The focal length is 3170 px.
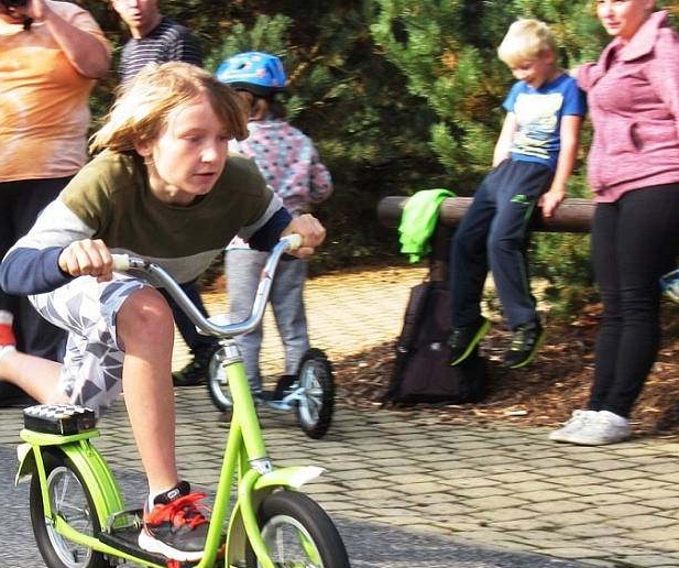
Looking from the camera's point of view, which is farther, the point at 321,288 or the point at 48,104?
the point at 321,288

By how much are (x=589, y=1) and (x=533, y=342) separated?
5.98ft

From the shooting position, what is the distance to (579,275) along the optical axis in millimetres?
16270

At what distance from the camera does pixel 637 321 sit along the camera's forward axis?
43.8 ft

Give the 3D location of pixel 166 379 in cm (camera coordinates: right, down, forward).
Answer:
(-47, 26, 861)

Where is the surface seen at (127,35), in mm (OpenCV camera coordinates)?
(-1638, -1914, 24421)

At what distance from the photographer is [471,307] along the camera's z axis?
49.4ft

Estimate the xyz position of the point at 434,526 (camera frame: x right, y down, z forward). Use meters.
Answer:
(0.32, 0.83, 10.80)

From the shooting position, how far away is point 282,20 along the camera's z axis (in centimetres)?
2306

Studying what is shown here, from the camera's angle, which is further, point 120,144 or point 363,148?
point 363,148

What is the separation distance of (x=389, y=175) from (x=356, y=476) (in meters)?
13.7

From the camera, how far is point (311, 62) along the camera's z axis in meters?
24.8

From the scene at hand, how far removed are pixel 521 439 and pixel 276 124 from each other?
6.26 ft

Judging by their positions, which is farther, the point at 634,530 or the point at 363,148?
the point at 363,148

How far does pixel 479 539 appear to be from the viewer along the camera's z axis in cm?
1041

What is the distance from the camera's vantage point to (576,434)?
1343cm

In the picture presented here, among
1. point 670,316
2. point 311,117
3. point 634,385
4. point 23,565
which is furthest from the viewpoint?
point 311,117

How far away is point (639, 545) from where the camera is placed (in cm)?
1021

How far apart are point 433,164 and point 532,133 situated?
11615 millimetres

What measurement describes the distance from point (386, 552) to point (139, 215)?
1.87m

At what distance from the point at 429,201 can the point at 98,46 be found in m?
1.94

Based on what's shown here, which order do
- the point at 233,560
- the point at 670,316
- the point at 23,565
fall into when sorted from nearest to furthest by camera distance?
the point at 233,560, the point at 23,565, the point at 670,316

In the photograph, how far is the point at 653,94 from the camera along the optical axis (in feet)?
42.6
